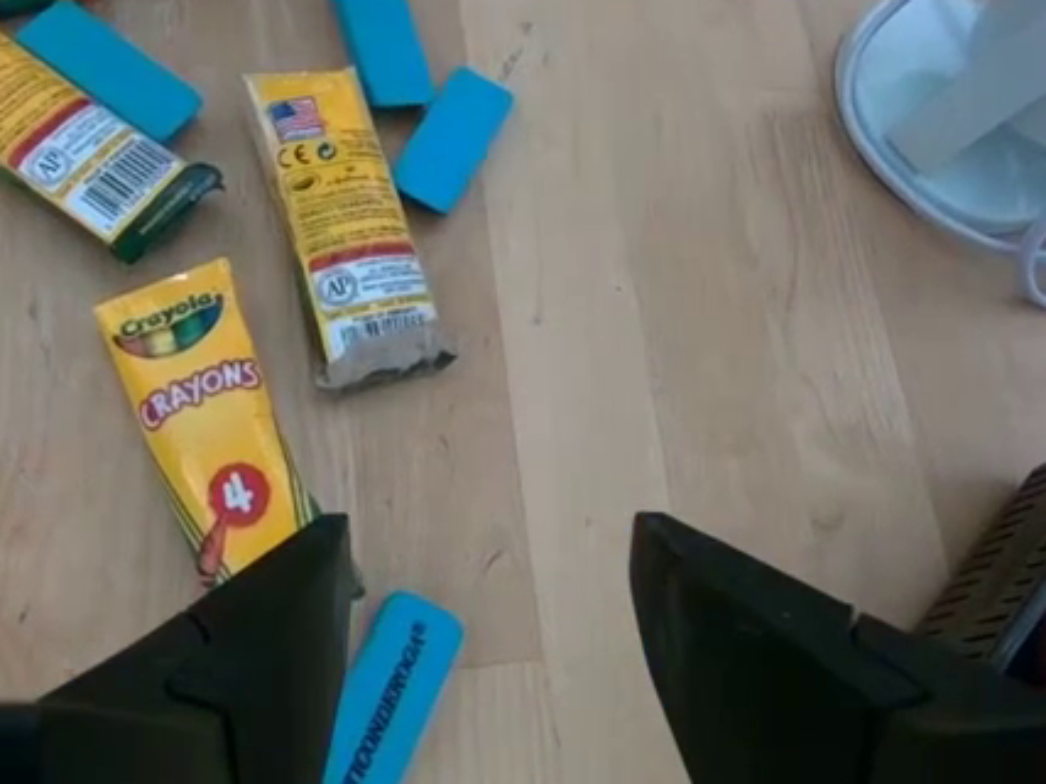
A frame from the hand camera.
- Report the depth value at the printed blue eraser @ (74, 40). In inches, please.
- approximately 8.9 inches
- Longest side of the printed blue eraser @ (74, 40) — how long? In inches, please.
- approximately 2.0 inches
